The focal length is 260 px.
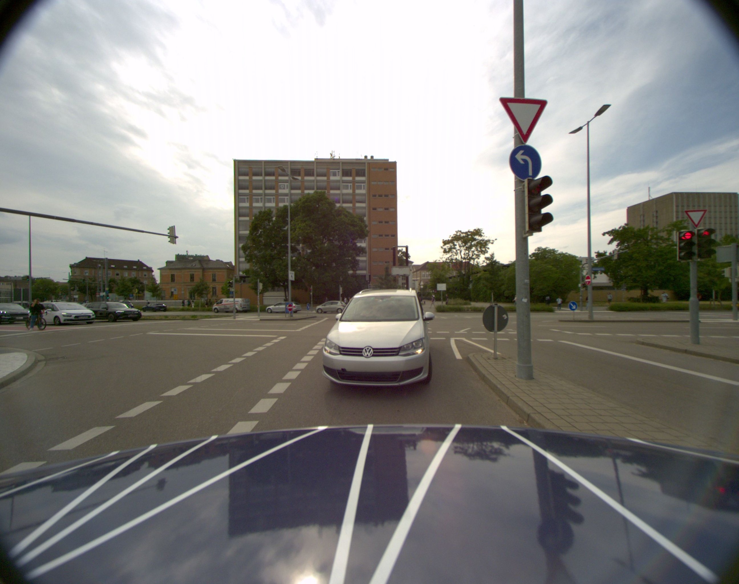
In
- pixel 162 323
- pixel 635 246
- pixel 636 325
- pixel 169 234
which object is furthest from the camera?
pixel 635 246

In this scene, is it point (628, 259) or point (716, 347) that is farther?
point (628, 259)

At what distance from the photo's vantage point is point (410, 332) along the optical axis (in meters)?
4.55

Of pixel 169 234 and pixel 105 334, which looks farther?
pixel 169 234

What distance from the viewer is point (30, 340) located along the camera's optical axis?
11.9 meters

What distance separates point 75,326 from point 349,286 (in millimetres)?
30708

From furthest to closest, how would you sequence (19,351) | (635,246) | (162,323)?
(635,246) → (162,323) → (19,351)

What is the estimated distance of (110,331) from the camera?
13955 millimetres

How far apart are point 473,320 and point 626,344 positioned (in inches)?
398

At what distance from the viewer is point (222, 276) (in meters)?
79.6

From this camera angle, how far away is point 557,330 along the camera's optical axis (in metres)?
11.9

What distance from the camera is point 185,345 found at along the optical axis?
9.44 m

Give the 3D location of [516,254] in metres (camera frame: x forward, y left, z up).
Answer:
(4.26, -2.38, 0.66)

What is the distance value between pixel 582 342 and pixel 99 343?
18290 millimetres

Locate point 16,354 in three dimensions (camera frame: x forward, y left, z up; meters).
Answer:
(9.00, 12.28, -2.05)

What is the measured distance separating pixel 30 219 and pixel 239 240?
61906 mm

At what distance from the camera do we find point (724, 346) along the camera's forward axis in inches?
314

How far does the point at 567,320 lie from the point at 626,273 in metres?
27.7

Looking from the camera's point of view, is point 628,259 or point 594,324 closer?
point 594,324

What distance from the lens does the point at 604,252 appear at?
38.6 meters

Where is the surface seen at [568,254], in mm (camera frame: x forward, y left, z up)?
(32505, -24728, 5091)

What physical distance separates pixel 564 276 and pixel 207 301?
181 ft

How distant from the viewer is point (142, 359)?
24.7ft
